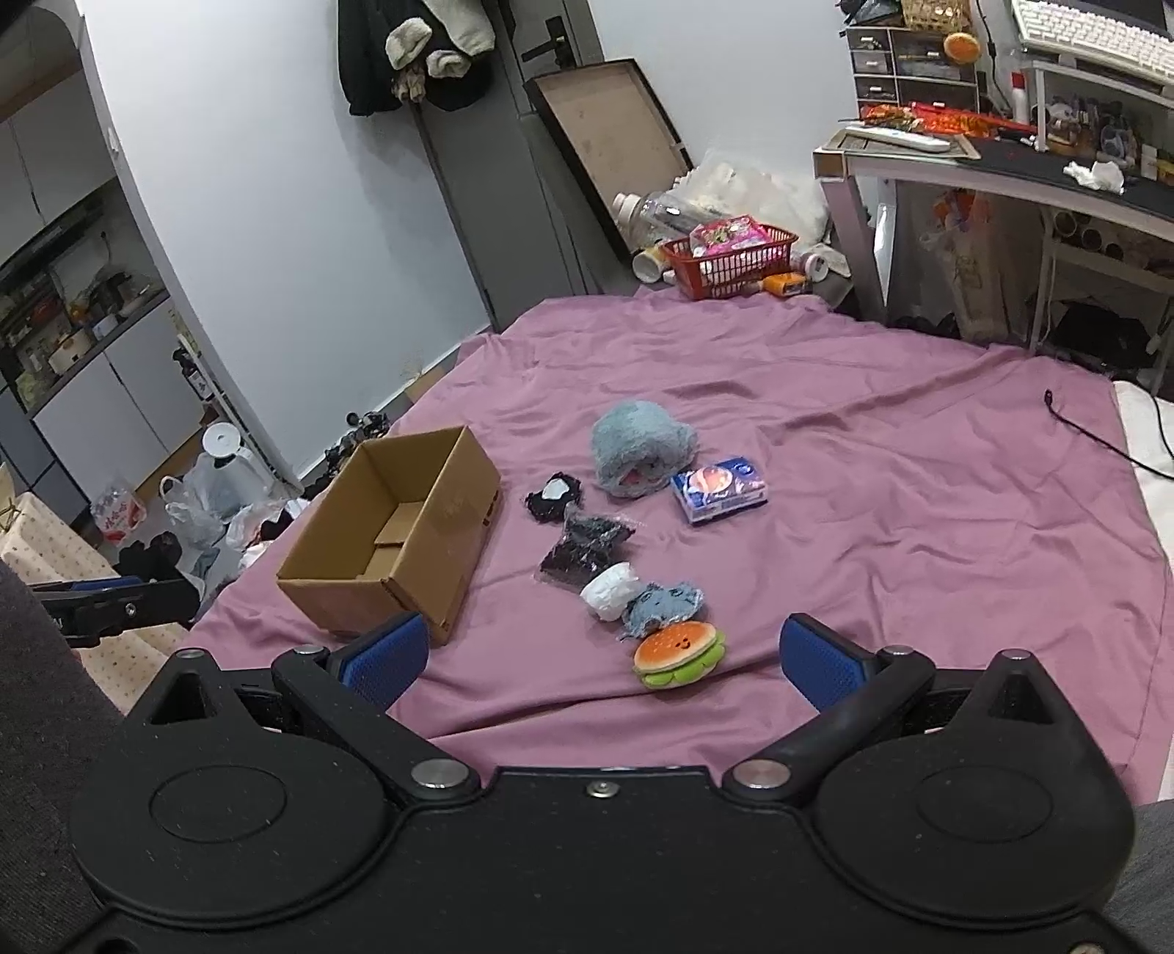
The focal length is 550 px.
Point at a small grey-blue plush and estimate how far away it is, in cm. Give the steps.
Pixel: (665, 606)
Endpoints: (622, 620), (701, 590)
Span in pixels = sqrt((701 - 622)^2 + (620 - 590)^2) = 85 px
Actual span ≈ 6.4 cm
Depth = focal length * actual span / span in pixels = 550 * 6.4 / 85 = 41.4 cm
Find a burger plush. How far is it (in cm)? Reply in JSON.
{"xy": [679, 650], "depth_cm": 33.5}
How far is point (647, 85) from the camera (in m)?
1.007
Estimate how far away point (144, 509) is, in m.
1.847
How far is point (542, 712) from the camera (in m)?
0.374
